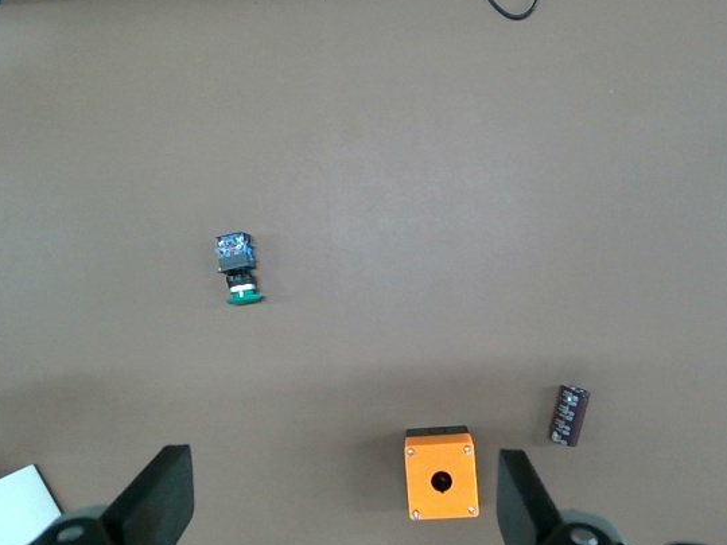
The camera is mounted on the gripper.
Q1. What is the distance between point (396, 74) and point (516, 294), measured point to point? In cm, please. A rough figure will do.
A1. 29 cm

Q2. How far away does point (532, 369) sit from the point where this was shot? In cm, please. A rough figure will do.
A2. 59 cm

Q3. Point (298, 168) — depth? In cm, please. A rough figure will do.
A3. 61 cm

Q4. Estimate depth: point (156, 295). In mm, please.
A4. 634 mm

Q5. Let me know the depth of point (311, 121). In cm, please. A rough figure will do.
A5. 61 cm

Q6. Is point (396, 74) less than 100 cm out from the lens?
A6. yep

